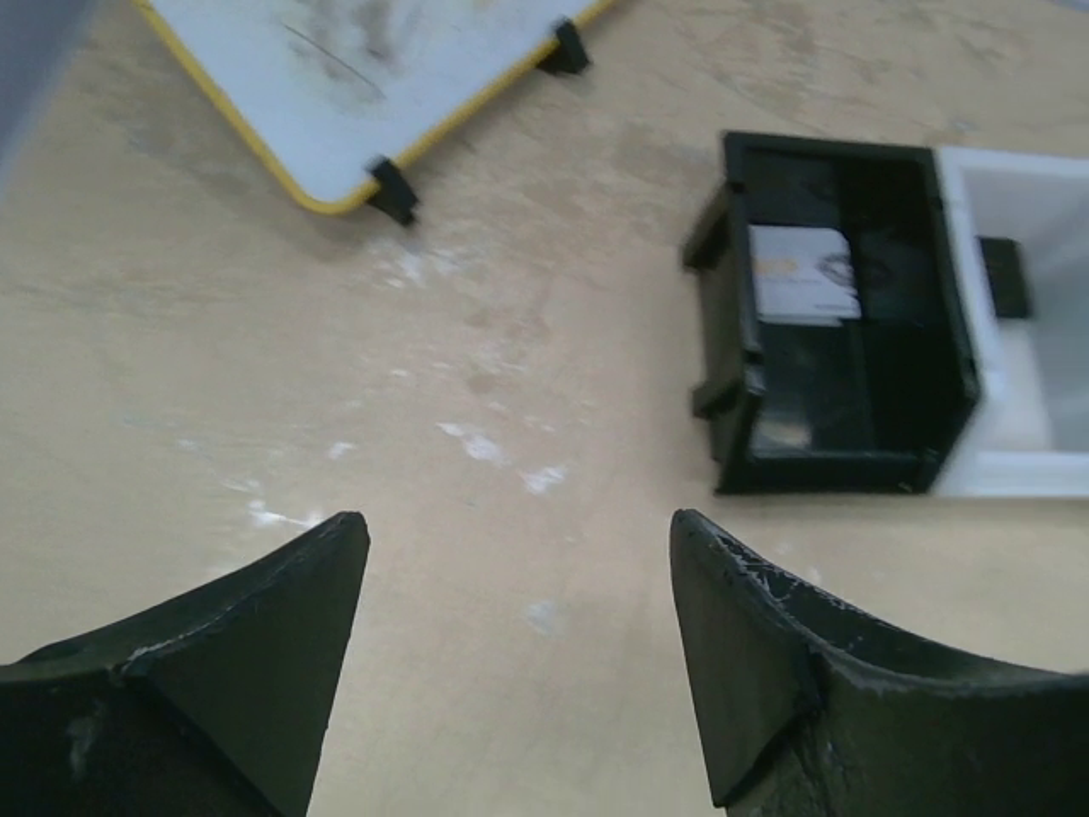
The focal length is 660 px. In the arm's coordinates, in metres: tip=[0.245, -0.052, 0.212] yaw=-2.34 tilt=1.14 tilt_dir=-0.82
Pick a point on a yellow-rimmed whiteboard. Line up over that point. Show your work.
Yellow-rimmed whiteboard: pixel (330, 85)
Going straight down, the gripper lands at: (485, 579)
Gap right in the picture ≈ -0.088 m
Gap up in the picture ≈ 0.240 m
Picture right, in the arm's axes = (cos(yaw), sin(yaw)) = (cos(-2.34), sin(-2.34)) = (-0.696, -0.718)
Picture up, in the arm's axes = (-sin(yaw), cos(yaw)) = (0.718, -0.696)
Move = gap right · picture right + gap up · picture up = -0.088 · (-0.696, -0.718) + 0.240 · (0.718, -0.696) = (0.234, -0.104) m
Target = tip + move = (0.245, -0.052) + (0.234, -0.104) = (0.479, -0.156) m
Distance to move = √(0.234² + (-0.104)²) = 0.256 m
Lined up to begin with (within 0.02 m)? 0.256 ≥ 0.02, so no
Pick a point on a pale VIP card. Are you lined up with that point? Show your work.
Pale VIP card: pixel (803, 273)
Going straight down, the gripper lands at: (485, 579)
Gap right in the picture ≈ 0.185 m
Gap up in the picture ≈ 0.179 m
Picture right, in the arm's axes = (cos(yaw), sin(yaw)) = (cos(-2.34), sin(-2.34)) = (-0.696, -0.718)
Picture up, in the arm's axes = (-sin(yaw), cos(yaw)) = (0.718, -0.696)
Move = gap right · picture right + gap up · picture up = 0.185 · (-0.696, -0.718) + 0.179 · (0.718, -0.696) = (0.000, -0.257) m
Target = tip + move = (0.245, -0.052) + (0.000, -0.257) = (0.245, -0.309) m
Distance to move = √(0.000² + (-0.257)²) = 0.257 m
Lined up (within 0.02 m)? 0.257 ≥ 0.02, so no
